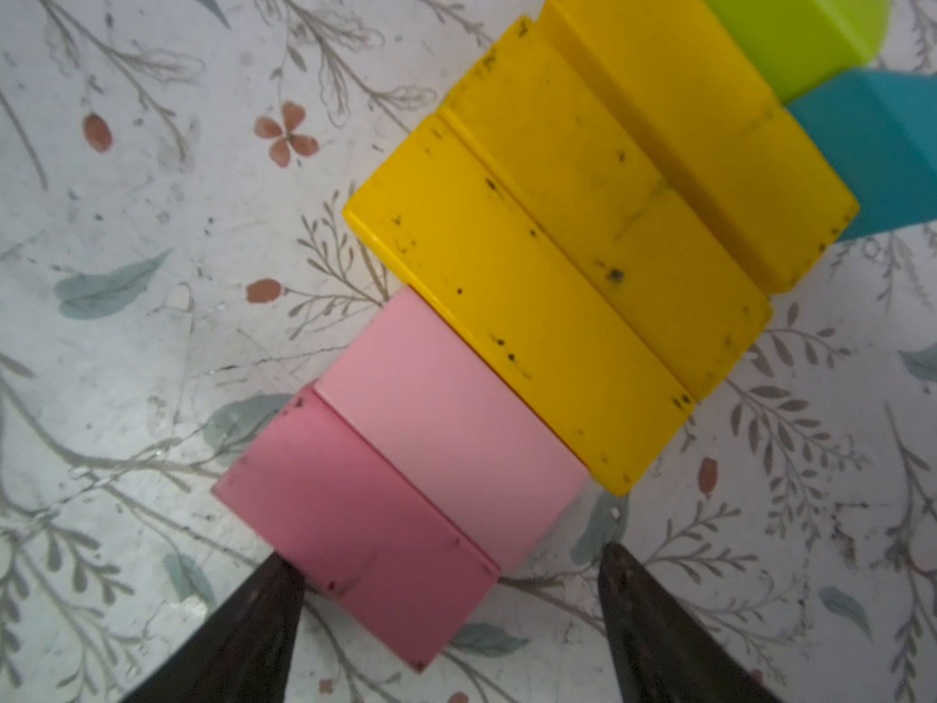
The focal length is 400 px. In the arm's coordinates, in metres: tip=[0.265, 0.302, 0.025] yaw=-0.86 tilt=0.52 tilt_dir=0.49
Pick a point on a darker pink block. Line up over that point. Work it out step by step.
Darker pink block: at (356, 524)
Going straight down, the gripper lands at: (454, 572)
Gap right in the picture ≈ -0.022 m
Gap up in the picture ≈ 0.014 m
Picture right, in the arm's axes = (cos(yaw), sin(yaw)) = (cos(-0.86), sin(-0.86)) = (0.652, -0.758)
Picture up, in the arm's axes = (-sin(yaw), cos(yaw)) = (0.758, 0.652)
Move = gap right × picture right + gap up × picture up = -0.022 × (0.652, -0.758) + 0.014 × (0.758, 0.652) = (-0.004, 0.026) m
Target = tip + move = (0.265, 0.302) + (-0.004, 0.026) = (0.261, 0.328) m
Length of the move = √((-0.004)² + 0.026²) = 0.026 m
Lined up before moving (within 0.02 m)? 0.026 ≥ 0.02, so no
